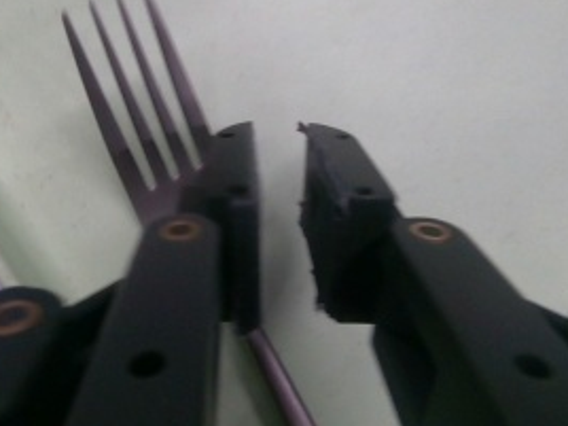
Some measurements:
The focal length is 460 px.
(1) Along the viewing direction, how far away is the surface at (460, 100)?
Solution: The distance between the lens and the surface at (460, 100) is 5.2 inches.
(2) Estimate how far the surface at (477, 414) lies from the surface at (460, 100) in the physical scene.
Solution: Measured point to point, the surface at (460, 100) and the surface at (477, 414) are 3.9 inches apart.
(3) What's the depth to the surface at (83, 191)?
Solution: The surface at (83, 191) has a depth from the camera of 4.0 inches.
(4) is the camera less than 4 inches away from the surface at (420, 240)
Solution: Yes
